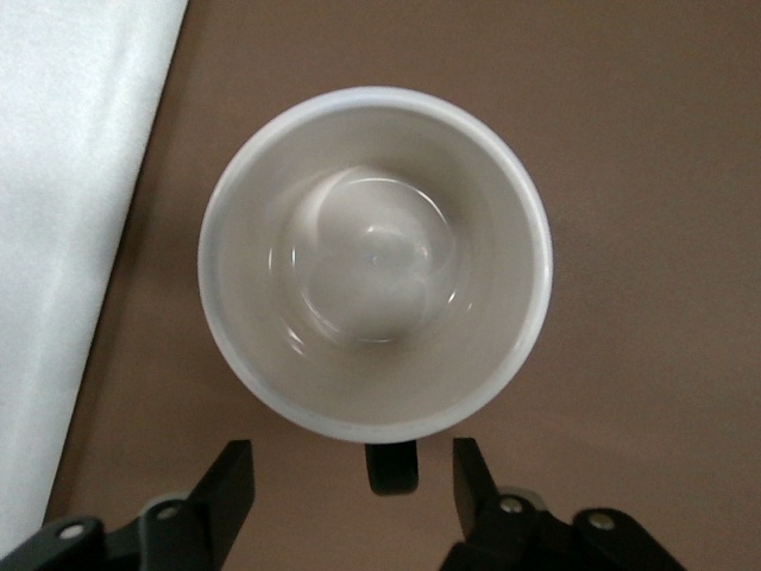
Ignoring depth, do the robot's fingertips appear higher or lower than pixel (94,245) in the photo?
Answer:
The robot's fingertips are lower in the photo.
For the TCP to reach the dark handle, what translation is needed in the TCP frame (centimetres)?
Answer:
1.5 centimetres to the right, 2.2 centimetres down and 3.5 centimetres forward to reach the dark handle.
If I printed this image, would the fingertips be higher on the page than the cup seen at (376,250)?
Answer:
No.
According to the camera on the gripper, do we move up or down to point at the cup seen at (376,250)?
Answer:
Up from the camera's view.
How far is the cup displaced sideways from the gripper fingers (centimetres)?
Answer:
0.8 centimetres to the right, approximately.
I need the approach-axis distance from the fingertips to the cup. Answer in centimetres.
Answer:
4.8 centimetres from the fingertips.
